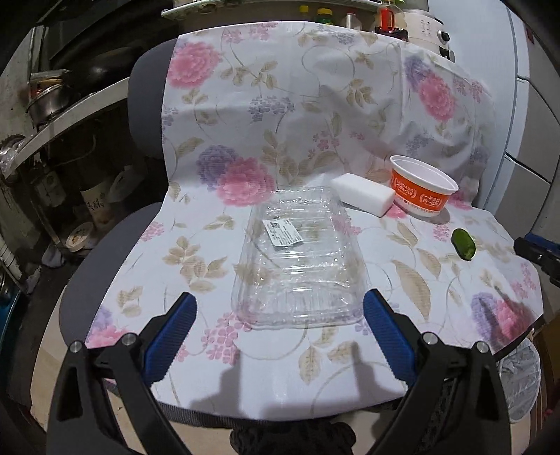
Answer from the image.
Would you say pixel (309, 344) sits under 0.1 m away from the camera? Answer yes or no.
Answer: No
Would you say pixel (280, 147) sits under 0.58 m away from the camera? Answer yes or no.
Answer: Yes
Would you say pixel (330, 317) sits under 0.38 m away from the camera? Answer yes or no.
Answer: Yes
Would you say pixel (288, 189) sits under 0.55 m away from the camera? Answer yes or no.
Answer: Yes
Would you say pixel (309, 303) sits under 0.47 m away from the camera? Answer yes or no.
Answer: Yes
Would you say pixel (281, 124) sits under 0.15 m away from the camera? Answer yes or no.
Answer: No
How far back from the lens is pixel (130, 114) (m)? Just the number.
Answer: 0.31
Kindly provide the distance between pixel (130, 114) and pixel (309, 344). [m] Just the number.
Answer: 0.50
